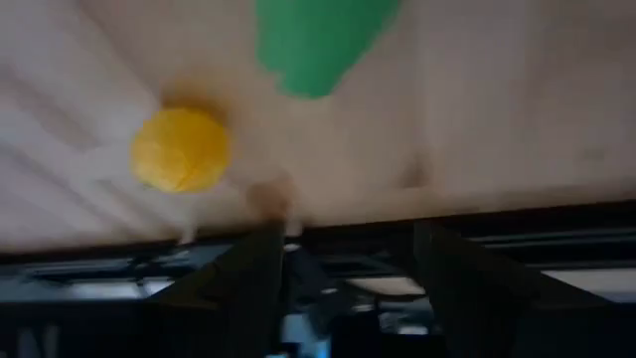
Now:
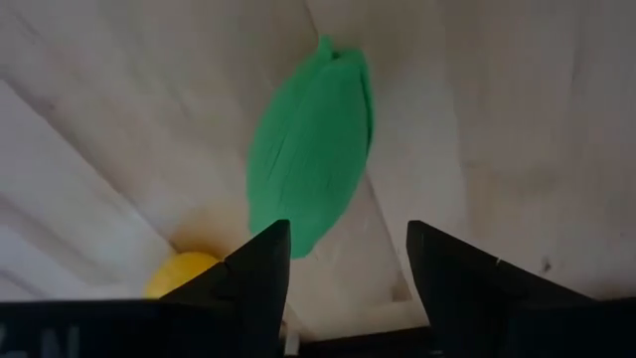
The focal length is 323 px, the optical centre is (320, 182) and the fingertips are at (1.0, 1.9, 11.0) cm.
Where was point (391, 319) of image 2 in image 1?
[400, 207]
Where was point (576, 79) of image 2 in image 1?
out of view
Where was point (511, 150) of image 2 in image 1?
out of view
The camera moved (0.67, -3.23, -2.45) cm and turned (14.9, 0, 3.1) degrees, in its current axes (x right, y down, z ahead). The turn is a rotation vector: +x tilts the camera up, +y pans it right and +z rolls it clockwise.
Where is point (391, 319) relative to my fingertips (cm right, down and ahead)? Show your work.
Same point in image 1: (400, 207)
Lens distortion: small
With the camera's turn undone = (400, 207) rotated by (-14.9, 0, -3.1) degrees = (408, 290)
Disparity in y = 290 − 319 = -29 px
Pixels from centre = 290 − 182 = 108 px
Depth = (focal length × move down − pixels from centre × move ahead) ÷ disparity = (323 × (-3.23) − 108 × (-2.45)) ÷ (-29) = (-1043.29 − (-264.6)) ÷ (-29) = -778.69 ÷ (-29) = 26.9 cm
Right of the camera ≈ 5.9 cm
Down from the camera ≈ 11.6 cm
From the fingertips = (right, down, depth) − fingertips = (5.9, 11.6, 26.9) − (1.0, 1.9, 11.0) = (4.9, 9.7, 15.9) cm
Would closing now pinch that exact spot? no
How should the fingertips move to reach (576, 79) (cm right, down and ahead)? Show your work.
Same point in image 1: out of view, so can't triangulate
Depth ≈ 13.4 cm
Right of the camera ≈ 10.8 cm
Down from the camera ≈ -4.3 cm
From the fingertips = (right, down, depth) − fingertips = (10.8, -4.3, 13.4) − (1.0, 1.9, 11.0) = (9.8, -6.2, 2.4) cm
Would closing now pinch that exact spot? no
